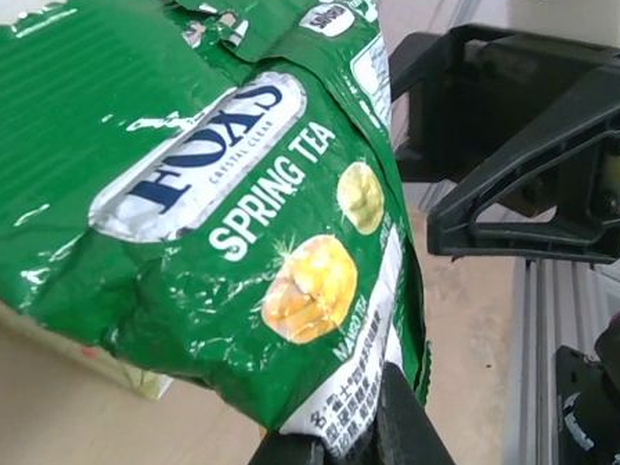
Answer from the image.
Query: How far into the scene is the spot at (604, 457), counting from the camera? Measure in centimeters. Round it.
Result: 49 cm
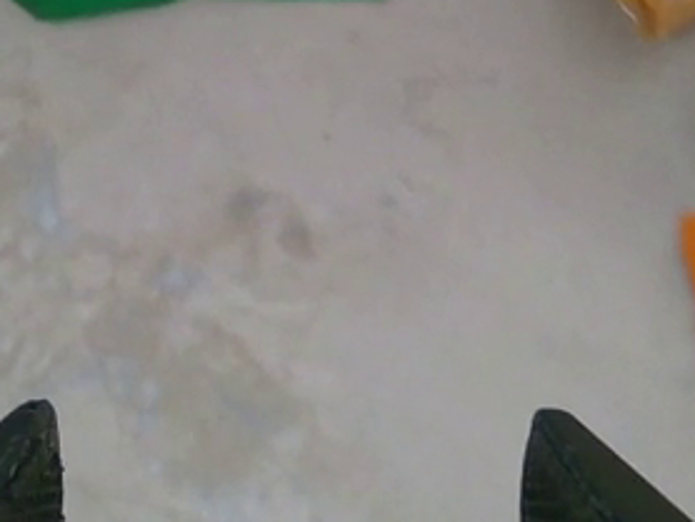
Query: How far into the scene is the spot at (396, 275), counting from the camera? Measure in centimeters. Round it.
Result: 28 cm
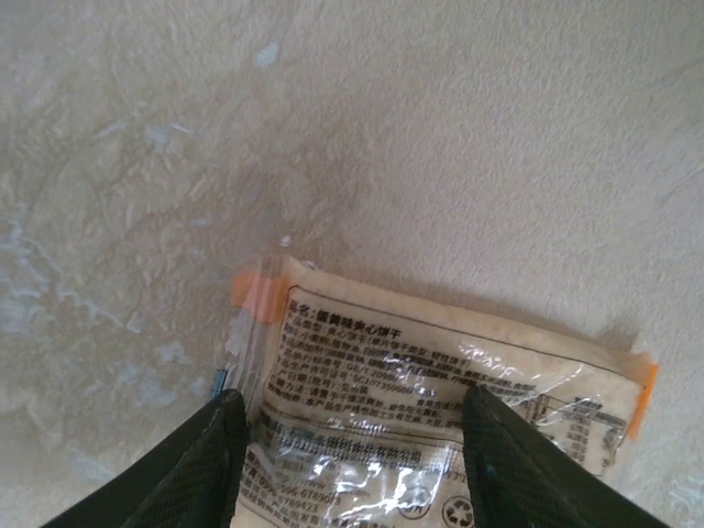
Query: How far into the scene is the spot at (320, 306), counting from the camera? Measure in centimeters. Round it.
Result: 9 cm
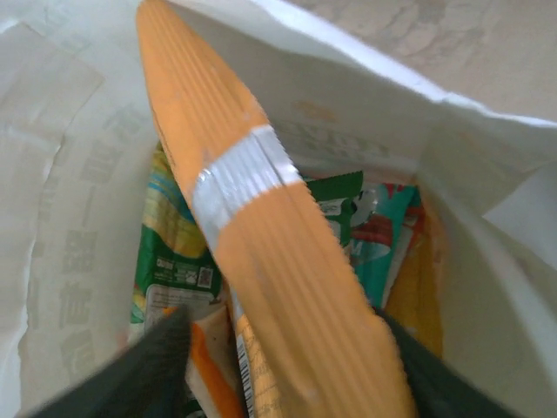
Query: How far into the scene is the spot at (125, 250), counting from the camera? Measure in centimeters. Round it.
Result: 18 cm
